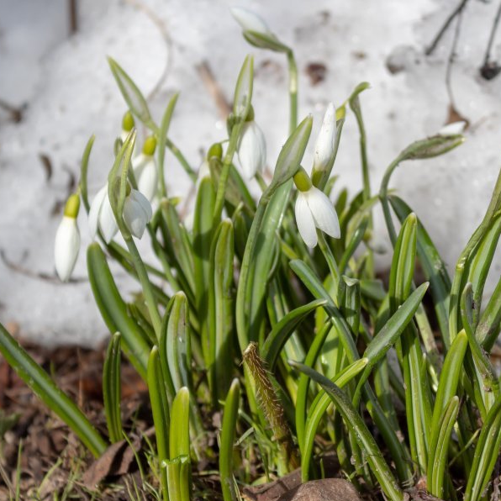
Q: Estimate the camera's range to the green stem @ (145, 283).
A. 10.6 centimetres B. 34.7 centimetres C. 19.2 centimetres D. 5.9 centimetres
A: B.
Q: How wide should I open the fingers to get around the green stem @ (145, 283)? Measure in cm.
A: 0.3 centimetres.
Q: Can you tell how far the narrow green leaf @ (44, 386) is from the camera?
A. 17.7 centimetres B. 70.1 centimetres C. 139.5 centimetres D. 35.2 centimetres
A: D.
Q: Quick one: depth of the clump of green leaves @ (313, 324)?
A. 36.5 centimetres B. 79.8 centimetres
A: A.
